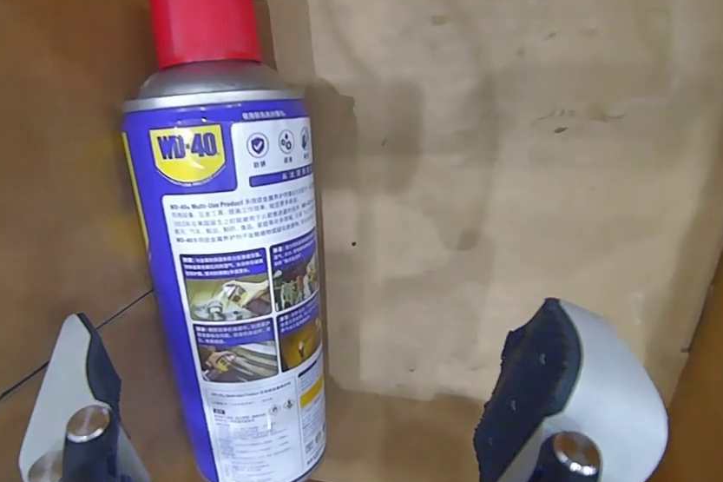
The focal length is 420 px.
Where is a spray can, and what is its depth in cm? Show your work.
Location: (238, 241)
Endpoints: (146, 242), (318, 213)
Apparent size = √((318 − 146)² + (242 − 213)²) = 174 px
Actual size ≈ 5.9 cm
Depth = focal length × actual size / apparent size = 420 × 5.9 / 174 = 14.2 cm
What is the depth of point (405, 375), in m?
0.20
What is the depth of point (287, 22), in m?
0.15
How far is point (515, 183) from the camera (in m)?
0.16
